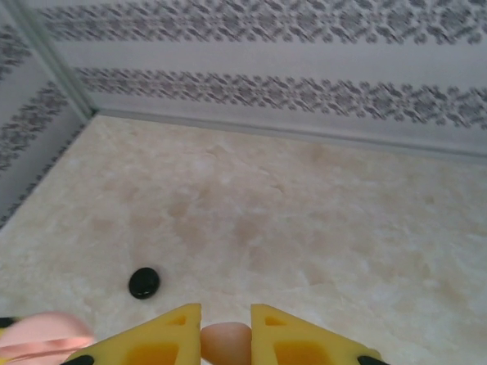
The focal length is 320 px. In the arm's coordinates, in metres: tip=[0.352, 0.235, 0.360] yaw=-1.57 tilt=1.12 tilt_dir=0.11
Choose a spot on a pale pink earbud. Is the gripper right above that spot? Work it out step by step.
Pale pink earbud: pixel (227, 344)
Where the gripper would land: (227, 321)
Error right in the image: about 0.000 m
Error up in the image: about -0.007 m
Image right, in the arm's axes = (cos(yaw), sin(yaw)) = (cos(-1.57), sin(-1.57)) = (0.001, -1.000)
Image up, in the arm's axes = (-sin(yaw), cos(yaw)) = (1.000, 0.001)
Move = error right * image right + error up * image up = 0.000 * (0.001, -1.000) + (-0.007) * (1.000, 0.001) = (-0.007, 0.000) m
New position = tip + move = (0.352, 0.235) + (-0.007, 0.000) = (0.345, 0.235) m
Length of the move = sqrt((-0.007)^2 + 0.000^2) = 0.007 m
Lined up (within 0.02 m)? 0.007 < 0.02, so yes
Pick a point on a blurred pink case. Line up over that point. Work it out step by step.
Blurred pink case: pixel (38, 344)
Where the gripper would land: (227, 321)
Error right in the image: about -0.108 m
Error up in the image: about 0.011 m, after correcting for the viewing angle (in raw pixels, the point is below the landing spot)
Image right, in the arm's axes = (cos(yaw), sin(yaw)) = (cos(-1.57), sin(-1.57)) = (0.001, -1.000)
Image up, in the arm's axes = (-sin(yaw), cos(yaw)) = (1.000, 0.001)
Move = error right * image right + error up * image up = -0.108 * (0.001, -1.000) + 0.011 * (1.000, 0.001) = (0.011, 0.108) m
New position = tip + move = (0.352, 0.235) + (0.011, 0.108) = (0.363, 0.343) m
Length of the move = sqrt(0.011^2 + 0.108^2) = 0.109 m
Lined up before moving (within 0.02 m)? 0.109 >= 0.02, so no
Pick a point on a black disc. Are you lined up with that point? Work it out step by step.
Black disc: pixel (144, 283)
Where the gripper would land: (227, 321)
Error right in the image: about -0.201 m
Error up in the image: about 0.166 m
Image right, in the arm's axes = (cos(yaw), sin(yaw)) = (cos(-1.57), sin(-1.57)) = (0.001, -1.000)
Image up, in the arm's axes = (-sin(yaw), cos(yaw)) = (1.000, 0.001)
Move = error right * image right + error up * image up = -0.201 * (0.001, -1.000) + 0.166 * (1.000, 0.001) = (0.166, 0.201) m
New position = tip + move = (0.352, 0.235) + (0.166, 0.201) = (0.518, 0.436) m
Length of the move = sqrt(0.166^2 + 0.201^2) = 0.261 m
Lined up (within 0.02 m)? 0.261 >= 0.02, so no
